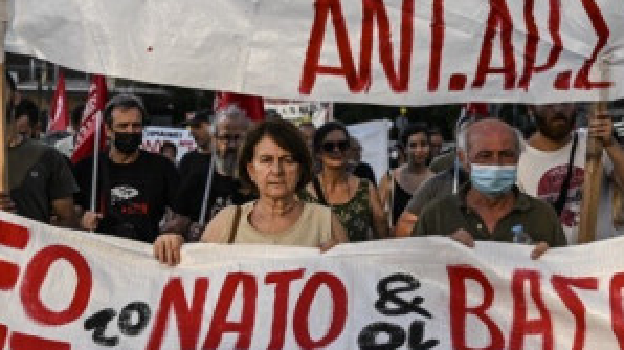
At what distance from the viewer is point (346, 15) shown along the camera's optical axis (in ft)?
14.0

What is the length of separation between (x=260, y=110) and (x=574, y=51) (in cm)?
414

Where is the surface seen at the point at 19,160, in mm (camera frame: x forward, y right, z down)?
(5737, -1293, -65)

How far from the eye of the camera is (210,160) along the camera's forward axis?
7.05m

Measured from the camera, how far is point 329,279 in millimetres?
3961

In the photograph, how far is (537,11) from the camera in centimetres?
426

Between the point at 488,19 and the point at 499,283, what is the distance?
0.89 meters

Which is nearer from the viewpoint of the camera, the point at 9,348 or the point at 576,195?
the point at 9,348

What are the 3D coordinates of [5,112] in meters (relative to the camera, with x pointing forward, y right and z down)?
(4.20, -0.99, -0.20)

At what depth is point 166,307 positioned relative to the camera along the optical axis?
12.8ft

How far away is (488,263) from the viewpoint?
3.97 m

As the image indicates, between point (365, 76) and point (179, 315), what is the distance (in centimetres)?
100

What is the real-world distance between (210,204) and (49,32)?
254cm

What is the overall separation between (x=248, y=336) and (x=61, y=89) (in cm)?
1280

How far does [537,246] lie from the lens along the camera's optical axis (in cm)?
399

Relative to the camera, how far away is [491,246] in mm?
4012

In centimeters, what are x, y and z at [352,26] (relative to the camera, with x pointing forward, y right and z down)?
(427, 13, -49)

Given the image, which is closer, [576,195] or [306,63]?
[306,63]

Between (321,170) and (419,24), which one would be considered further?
(321,170)

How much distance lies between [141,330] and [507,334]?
1086mm

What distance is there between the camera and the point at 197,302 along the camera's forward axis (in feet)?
12.8

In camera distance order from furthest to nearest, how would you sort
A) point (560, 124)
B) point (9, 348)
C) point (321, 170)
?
1. point (321, 170)
2. point (560, 124)
3. point (9, 348)

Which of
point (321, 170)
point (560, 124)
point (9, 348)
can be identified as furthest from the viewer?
point (321, 170)
